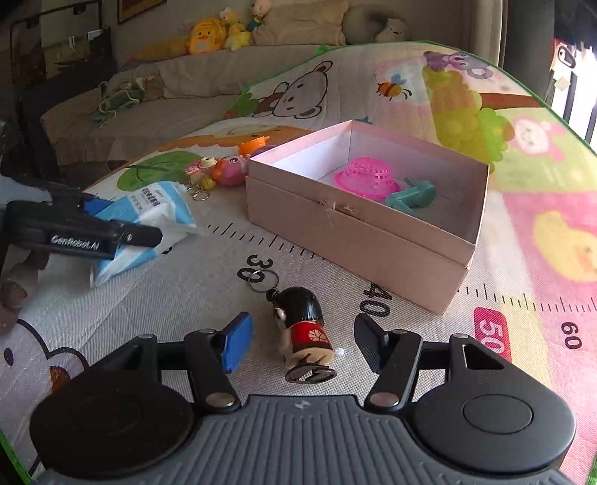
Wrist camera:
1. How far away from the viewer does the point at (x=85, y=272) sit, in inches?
8.4 inches
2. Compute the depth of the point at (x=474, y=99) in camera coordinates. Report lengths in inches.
15.4 inches
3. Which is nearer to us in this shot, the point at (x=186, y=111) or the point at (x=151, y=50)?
the point at (x=186, y=111)
